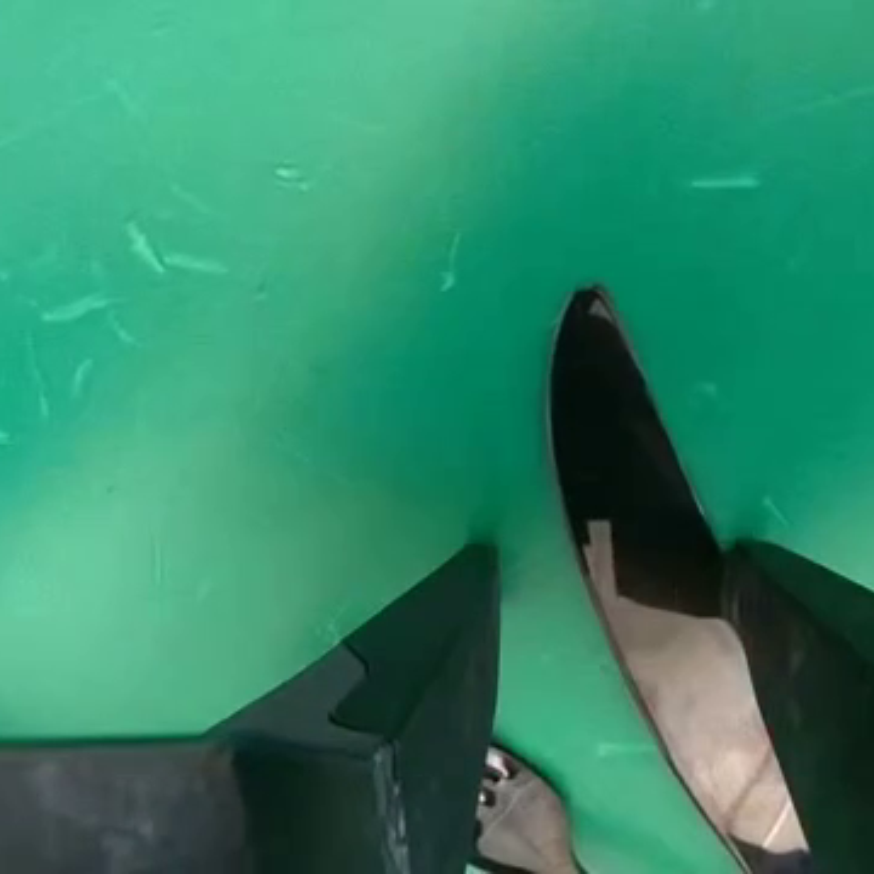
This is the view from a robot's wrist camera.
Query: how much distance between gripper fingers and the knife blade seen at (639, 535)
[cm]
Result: Distance from the claw tips to the knife blade seen at (639, 535) is estimated at 1.1 centimeters.
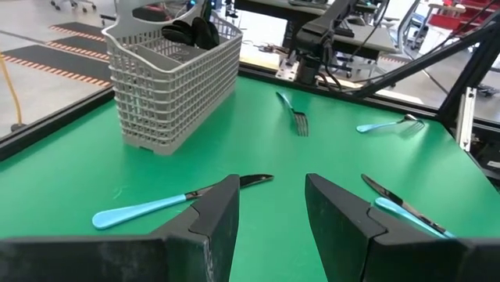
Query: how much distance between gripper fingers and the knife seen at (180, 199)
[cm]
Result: Distance from the claw tips to the knife seen at (180, 199) is estimated at 23.7 centimeters.
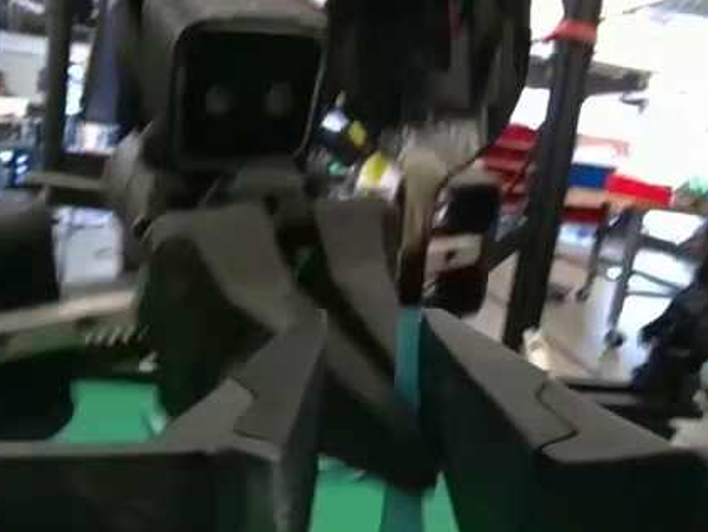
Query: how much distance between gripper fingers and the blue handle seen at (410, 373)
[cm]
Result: Distance from the claw tips to the blue handle seen at (410, 373) is estimated at 1.0 centimeters.
